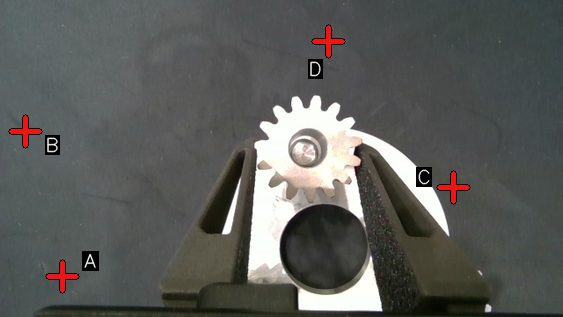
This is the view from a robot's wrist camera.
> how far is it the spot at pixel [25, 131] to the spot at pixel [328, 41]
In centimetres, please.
About 19.5 cm
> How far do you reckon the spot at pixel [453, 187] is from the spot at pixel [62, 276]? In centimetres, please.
About 24.0 cm
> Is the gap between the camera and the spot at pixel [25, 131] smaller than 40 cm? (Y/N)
Y
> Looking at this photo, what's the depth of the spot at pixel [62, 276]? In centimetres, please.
About 17.2 cm
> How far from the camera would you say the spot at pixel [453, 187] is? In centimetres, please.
About 16.6 cm
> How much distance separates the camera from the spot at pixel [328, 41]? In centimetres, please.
About 17.2 cm
